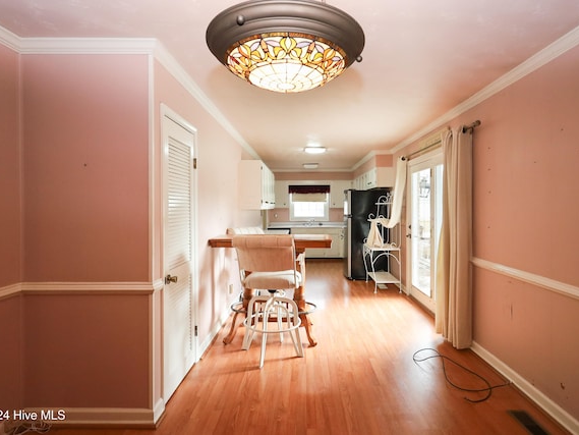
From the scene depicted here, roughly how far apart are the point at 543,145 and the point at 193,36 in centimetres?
234

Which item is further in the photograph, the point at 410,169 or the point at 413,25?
the point at 410,169

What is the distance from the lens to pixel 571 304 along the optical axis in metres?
1.80

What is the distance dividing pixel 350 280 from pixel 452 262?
300cm

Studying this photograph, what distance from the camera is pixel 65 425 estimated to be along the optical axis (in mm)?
1921

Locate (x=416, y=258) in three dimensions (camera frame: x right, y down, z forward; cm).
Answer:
(187, 60, 442)

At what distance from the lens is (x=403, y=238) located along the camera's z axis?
4.89m

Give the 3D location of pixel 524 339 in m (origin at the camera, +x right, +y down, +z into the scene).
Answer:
(1.73, 0.90, 2.19)

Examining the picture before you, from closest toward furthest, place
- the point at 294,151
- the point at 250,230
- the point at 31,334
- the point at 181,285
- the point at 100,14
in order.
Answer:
the point at 100,14 < the point at 31,334 < the point at 181,285 < the point at 250,230 < the point at 294,151

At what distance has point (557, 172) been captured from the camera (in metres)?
1.89

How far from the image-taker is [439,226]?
3628 millimetres

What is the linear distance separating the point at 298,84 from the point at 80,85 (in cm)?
147

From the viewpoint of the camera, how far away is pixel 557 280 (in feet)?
6.19

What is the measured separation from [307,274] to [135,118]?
4912 millimetres

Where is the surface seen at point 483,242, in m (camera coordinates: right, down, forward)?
(1.74, 0.23, 2.67)

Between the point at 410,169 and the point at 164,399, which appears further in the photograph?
the point at 410,169

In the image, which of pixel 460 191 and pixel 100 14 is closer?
pixel 100 14

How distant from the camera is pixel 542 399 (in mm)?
1985

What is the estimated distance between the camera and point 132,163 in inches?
74.9

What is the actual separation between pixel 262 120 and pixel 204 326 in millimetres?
2345

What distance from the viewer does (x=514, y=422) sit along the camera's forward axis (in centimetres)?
188

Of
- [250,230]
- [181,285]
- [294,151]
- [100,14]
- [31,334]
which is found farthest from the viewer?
[294,151]

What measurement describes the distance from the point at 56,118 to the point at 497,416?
3.35 metres
